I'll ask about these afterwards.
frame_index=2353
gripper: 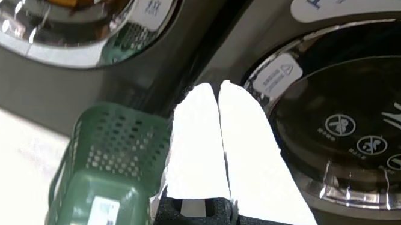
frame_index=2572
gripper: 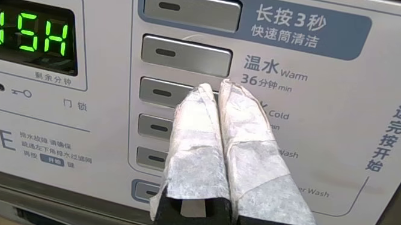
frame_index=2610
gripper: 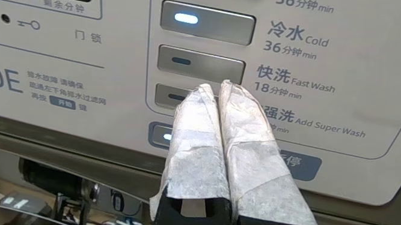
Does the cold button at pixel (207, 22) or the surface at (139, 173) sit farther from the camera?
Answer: the surface at (139, 173)
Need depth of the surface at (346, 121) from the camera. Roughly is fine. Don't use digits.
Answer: five inches
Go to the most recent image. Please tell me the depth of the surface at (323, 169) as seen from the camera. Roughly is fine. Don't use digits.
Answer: six inches
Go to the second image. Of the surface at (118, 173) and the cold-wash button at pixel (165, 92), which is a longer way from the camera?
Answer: the surface at (118, 173)
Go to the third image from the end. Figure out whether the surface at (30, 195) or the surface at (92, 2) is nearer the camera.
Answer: the surface at (92, 2)
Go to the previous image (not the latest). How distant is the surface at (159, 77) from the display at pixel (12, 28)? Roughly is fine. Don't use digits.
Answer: two inches
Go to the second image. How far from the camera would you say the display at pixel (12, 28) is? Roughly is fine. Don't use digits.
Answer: five inches
